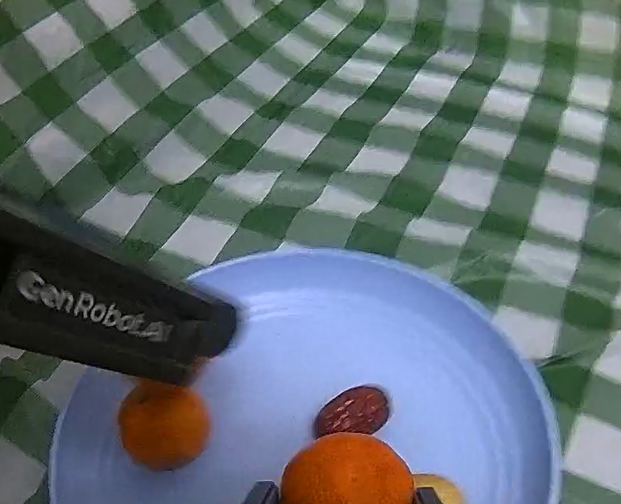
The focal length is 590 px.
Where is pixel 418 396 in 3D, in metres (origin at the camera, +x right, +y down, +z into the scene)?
(0.046, 0.061, 0.245)

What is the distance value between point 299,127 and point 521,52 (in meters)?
0.221

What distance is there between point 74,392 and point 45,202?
5.59 inches

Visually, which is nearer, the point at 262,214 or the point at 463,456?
the point at 463,456

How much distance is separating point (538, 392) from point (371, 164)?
0.686 ft

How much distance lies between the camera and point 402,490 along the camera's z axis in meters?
0.127

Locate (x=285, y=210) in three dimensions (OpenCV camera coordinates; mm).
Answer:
(-15, -25, 351)

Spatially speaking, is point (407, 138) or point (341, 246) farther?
point (407, 138)

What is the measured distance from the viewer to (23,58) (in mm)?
329

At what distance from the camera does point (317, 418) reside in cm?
23.7

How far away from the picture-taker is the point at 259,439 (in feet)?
0.774

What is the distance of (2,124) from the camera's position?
0.309 meters

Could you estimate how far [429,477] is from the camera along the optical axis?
20.4cm

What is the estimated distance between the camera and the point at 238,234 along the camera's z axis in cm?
33.8

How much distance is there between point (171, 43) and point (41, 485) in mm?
327

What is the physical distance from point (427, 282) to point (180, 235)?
14.7 centimetres

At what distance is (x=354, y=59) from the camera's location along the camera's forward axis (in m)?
0.500

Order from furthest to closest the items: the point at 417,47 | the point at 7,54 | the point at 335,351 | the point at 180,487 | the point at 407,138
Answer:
the point at 417,47, the point at 407,138, the point at 7,54, the point at 335,351, the point at 180,487

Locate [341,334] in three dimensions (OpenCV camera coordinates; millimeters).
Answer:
(14, 38, 272)

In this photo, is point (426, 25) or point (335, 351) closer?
point (335, 351)

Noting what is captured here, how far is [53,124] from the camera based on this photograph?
338 millimetres

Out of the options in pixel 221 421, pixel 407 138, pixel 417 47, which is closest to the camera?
pixel 221 421

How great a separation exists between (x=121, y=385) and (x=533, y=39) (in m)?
0.439
